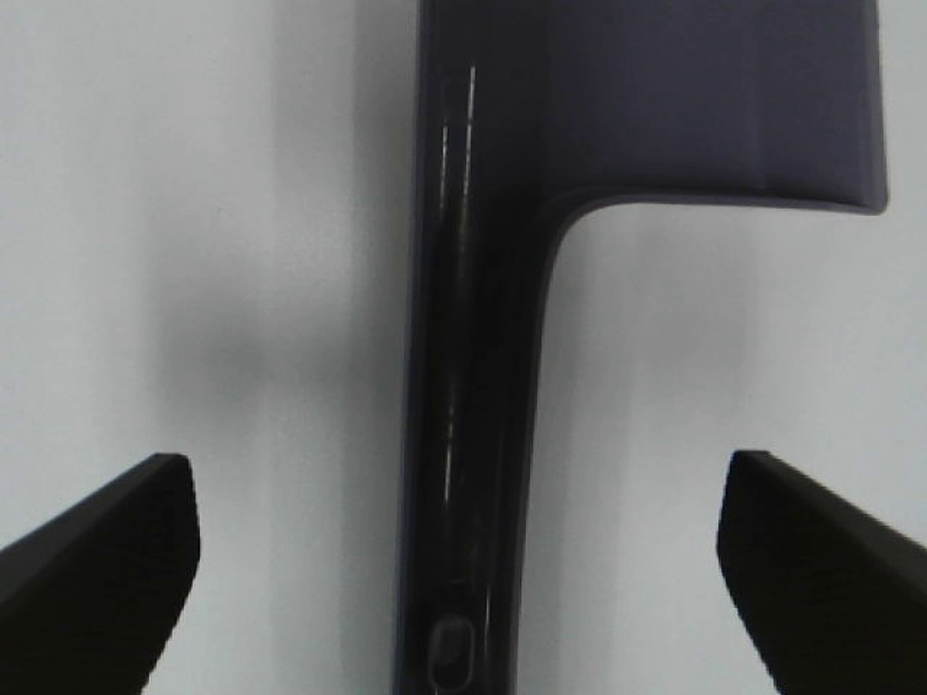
> Suppose you drive the end effector forward by 0.027 m. Would you still come up short of the handle near <471, 364>?
yes
> Give me the side offset to the handle near <471, 364>, measured from the fingertips. Use metres.
0.004 m right
